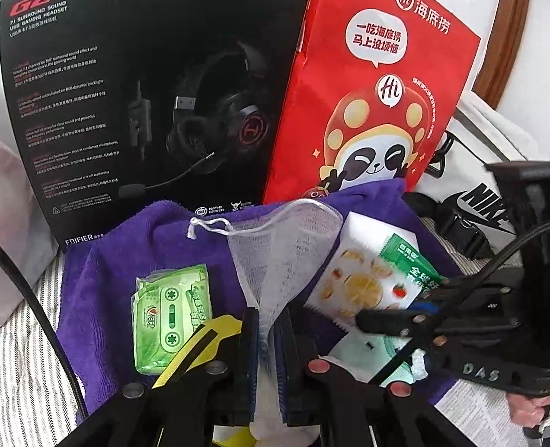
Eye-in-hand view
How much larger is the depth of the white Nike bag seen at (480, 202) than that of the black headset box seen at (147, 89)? roughly 15.6 centimetres
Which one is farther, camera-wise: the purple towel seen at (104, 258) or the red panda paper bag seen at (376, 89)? the red panda paper bag
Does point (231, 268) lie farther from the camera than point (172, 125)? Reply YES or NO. YES
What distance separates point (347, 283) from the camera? roughly 20.4 centimetres
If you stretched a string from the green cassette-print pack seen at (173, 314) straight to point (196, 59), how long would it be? roughly 16.7 centimetres
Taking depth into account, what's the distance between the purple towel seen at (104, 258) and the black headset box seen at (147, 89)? roughly 12.3 centimetres
